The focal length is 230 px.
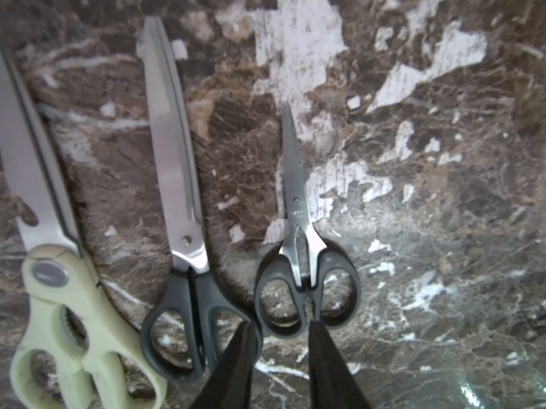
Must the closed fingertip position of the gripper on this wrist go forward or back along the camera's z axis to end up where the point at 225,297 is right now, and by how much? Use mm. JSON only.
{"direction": "forward", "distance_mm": 23}

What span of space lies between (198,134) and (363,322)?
5.44 inches

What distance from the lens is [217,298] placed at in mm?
118

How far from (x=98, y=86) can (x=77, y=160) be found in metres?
0.031

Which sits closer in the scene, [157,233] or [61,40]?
[61,40]

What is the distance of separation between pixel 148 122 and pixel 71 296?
8.7 cm

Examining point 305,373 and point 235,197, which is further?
point 305,373

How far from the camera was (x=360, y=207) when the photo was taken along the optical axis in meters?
0.111

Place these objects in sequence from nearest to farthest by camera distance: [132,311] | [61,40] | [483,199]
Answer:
[61,40] < [483,199] < [132,311]

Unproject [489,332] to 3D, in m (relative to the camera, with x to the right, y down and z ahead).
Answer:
(0.146, 0.081, 0.149)

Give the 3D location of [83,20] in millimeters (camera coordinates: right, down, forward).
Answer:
(-66, -60, 82)

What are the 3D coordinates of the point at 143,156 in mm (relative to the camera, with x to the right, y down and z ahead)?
(-55, -19, 100)

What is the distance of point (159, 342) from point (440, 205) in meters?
0.175

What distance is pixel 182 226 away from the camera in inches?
4.19

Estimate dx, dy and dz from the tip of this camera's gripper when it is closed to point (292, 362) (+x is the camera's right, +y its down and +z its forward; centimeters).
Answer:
(0.9, 4.9, 5.8)

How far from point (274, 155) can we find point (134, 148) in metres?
0.058

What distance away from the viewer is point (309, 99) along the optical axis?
9.3 cm

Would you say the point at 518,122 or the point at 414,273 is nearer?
the point at 518,122

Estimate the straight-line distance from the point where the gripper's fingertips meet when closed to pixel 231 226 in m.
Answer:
0.050

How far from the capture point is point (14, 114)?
0.288 feet

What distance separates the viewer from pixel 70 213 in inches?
4.09

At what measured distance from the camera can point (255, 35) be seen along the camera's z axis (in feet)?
0.276

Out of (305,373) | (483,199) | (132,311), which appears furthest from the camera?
(305,373)

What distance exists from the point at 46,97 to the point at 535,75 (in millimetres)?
196

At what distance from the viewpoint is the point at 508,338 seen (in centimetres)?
15.2

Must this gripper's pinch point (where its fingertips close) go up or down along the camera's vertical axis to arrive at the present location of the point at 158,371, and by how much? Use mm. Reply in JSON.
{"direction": "down", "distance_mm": 40}

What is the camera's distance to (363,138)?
0.324ft
